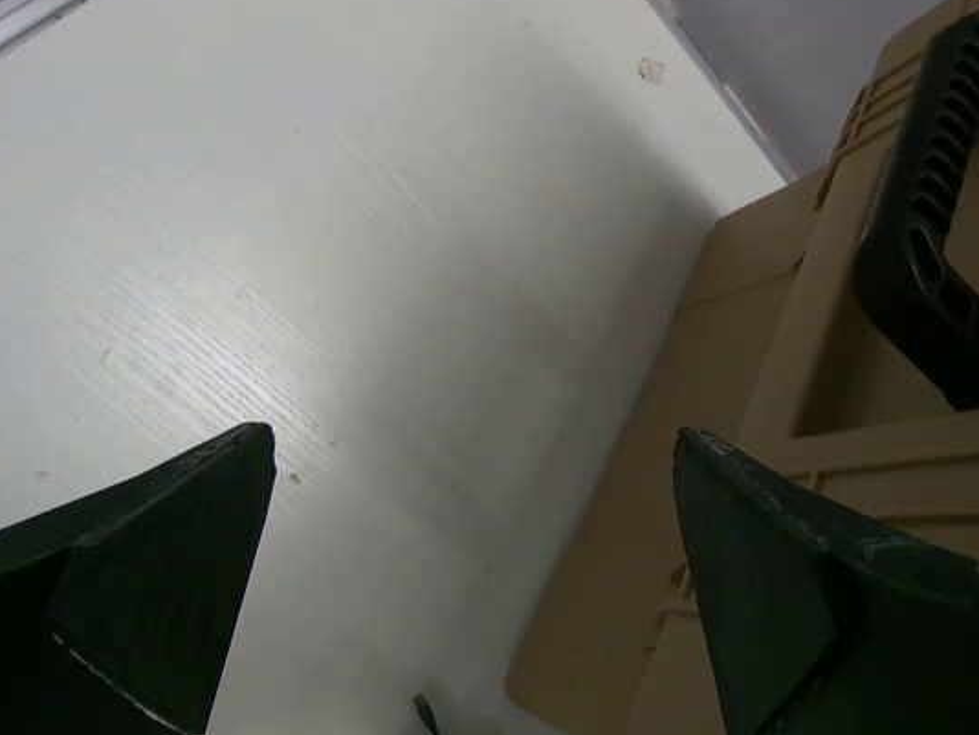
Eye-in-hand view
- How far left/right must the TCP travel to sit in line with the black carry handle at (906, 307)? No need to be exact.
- Right: 14 centimeters
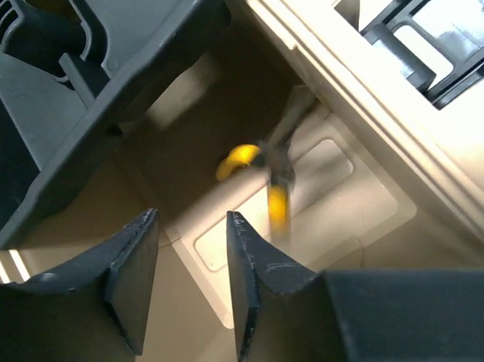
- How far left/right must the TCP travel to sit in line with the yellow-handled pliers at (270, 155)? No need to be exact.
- Right: 6 centimeters
